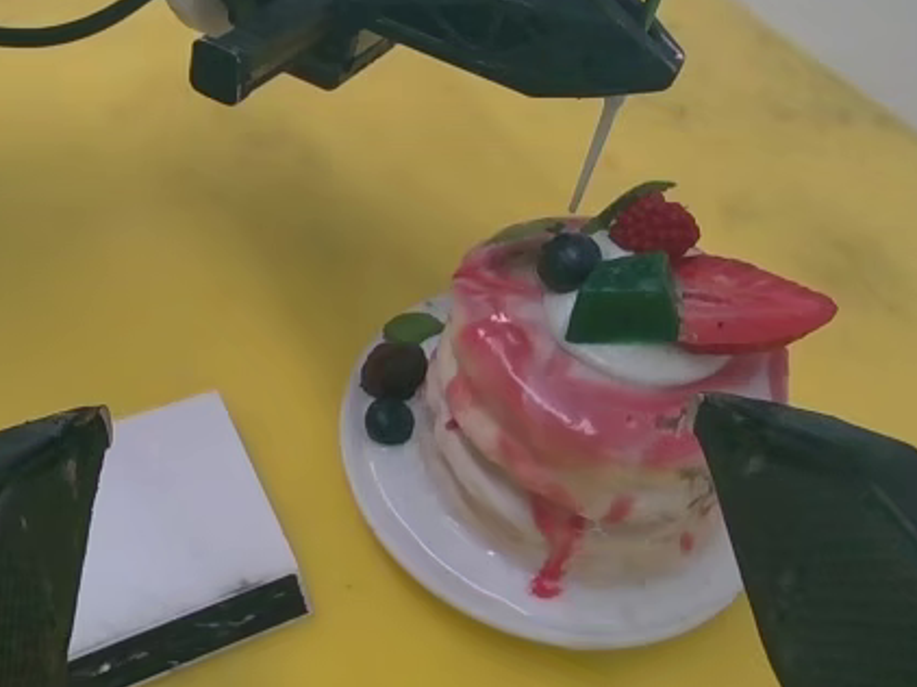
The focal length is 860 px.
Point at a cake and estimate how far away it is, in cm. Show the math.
Position in the image: (589, 329)
Edge pixels: (510, 554), (686, 212)
Size in pixels = sqrt((686 - 510)^2 + (554 - 212)^2) = 385 px
True size ≈ 9.4 cm
Depth = focal length * true size / size in pixels = 860 * 9.4 / 385 = 21.0 cm
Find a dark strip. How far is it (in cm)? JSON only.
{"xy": [185, 640], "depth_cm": 20.8}
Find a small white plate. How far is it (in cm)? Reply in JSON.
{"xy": [442, 553], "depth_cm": 22.4}
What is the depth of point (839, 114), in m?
0.411
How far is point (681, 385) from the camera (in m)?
0.191
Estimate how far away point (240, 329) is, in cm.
28.1
